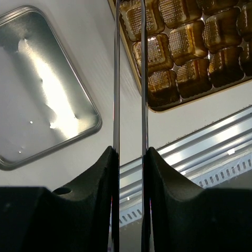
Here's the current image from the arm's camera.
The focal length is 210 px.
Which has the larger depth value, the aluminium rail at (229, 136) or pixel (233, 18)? aluminium rail at (229, 136)
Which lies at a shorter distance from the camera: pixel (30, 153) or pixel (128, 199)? pixel (30, 153)
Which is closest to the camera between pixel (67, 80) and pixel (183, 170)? pixel (67, 80)
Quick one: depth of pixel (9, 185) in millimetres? 358
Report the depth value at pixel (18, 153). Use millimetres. 335
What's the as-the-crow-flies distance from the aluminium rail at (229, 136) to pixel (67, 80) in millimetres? 283
